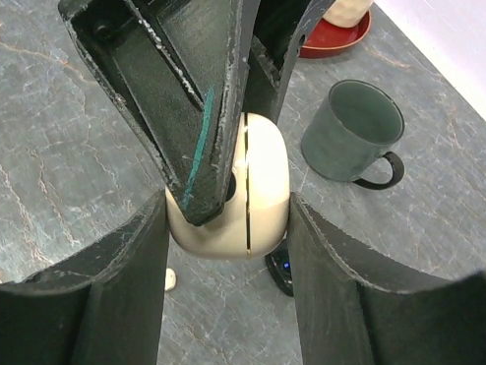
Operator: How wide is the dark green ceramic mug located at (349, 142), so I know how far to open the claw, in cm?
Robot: 9.4 cm
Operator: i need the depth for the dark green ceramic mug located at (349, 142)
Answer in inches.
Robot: 15.5 in
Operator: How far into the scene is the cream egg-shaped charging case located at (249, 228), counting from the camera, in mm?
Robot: 130 mm
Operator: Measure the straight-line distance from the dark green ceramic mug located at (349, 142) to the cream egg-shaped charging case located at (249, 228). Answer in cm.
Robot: 29.0 cm
